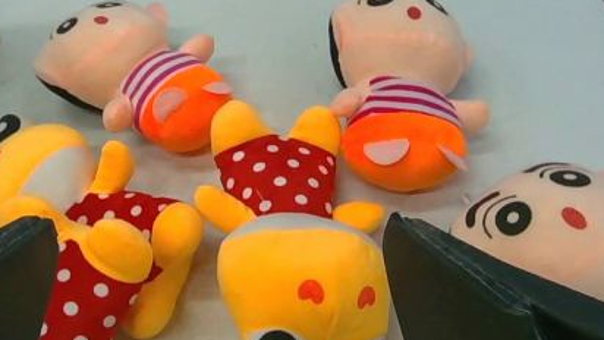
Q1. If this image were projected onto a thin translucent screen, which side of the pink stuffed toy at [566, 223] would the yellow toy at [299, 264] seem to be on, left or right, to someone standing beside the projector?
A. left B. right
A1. A.

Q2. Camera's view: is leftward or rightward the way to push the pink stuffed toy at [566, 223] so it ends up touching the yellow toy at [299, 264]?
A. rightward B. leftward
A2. B.

